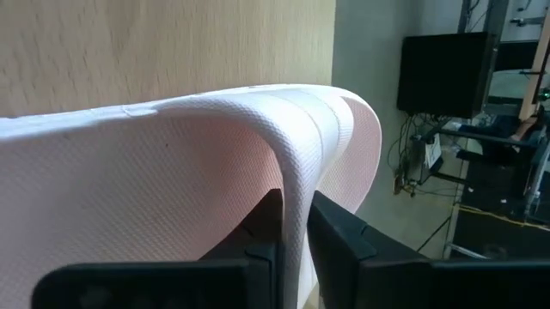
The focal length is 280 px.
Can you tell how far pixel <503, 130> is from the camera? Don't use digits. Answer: Two hundred forty-five centimetres
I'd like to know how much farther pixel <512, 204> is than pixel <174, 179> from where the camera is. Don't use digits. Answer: Two hundred seven centimetres
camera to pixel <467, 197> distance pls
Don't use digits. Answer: Two hundred fifty-eight centimetres
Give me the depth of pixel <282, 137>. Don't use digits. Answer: Nine centimetres
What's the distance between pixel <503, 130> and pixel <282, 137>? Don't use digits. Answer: Three hundred twelve centimetres
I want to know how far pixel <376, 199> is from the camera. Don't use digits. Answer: Two hundred thirty-three centimetres
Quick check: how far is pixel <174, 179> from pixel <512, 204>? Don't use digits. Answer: Two hundred eighty-eight centimetres
